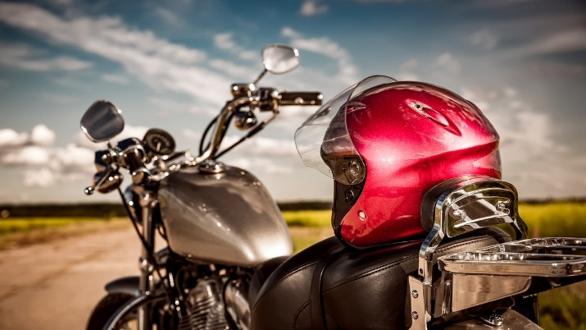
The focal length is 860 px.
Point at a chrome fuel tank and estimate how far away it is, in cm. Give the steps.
Position in the image: (223, 218)
Edge pixels: (159, 195), (292, 243)
Span in pixels = √((292 - 159)² + (243 - 195)²) = 141 px
Real span ≈ 33.2 cm
Depth = focal length × real span / span in pixels = 860 × 33.2 / 141 = 202.5 cm
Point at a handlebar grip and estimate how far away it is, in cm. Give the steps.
Position in the image: (300, 98)
Edge pixels: (279, 98), (323, 98)
Span in pixels = 323 - 279 = 44 px
Real span ≈ 11.9 cm
Depth = focal length × real span / span in pixels = 860 × 11.9 / 44 = 232.6 cm
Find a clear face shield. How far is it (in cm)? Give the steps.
Position in the image: (335, 135)
Edge pixels: (323, 172), (368, 77)
Span in pixels = √((368 - 323)² + (172 - 77)²) = 105 px
Real span ≈ 19.7 cm
Depth = focal length × real span / span in pixels = 860 × 19.7 / 105 = 161.4 cm
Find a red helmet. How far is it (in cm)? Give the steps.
Position in the image: (393, 154)
Edge pixels: (333, 177), (485, 118)
Span in pixels = √((485 - 333)² + (177 - 118)²) = 163 px
Real span ≈ 29.0 cm
Depth = focal length × real span / span in pixels = 860 × 29.0 / 163 = 153.0 cm
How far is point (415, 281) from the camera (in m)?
1.412
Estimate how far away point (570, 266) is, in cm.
129.1
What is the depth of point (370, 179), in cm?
151.3
